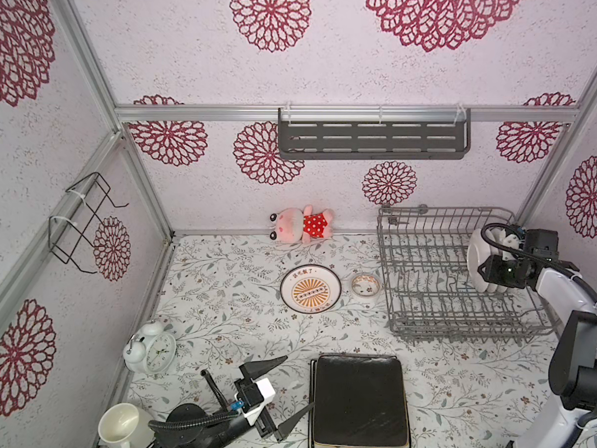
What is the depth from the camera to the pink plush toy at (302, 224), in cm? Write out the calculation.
Edge pixels: (271, 224), (332, 224)
True span ~ 19.7 cm
Span in the image = 332 - 271 = 61 px
Focal length ~ 370 px
Depth = focal length * true span / span in the image = 370 * 19.7 / 61 = 119.5 cm
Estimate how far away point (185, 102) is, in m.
0.94
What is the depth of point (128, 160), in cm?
102.7
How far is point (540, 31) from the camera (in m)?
0.82
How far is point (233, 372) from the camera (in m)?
0.93
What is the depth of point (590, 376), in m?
0.51
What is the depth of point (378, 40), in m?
0.83
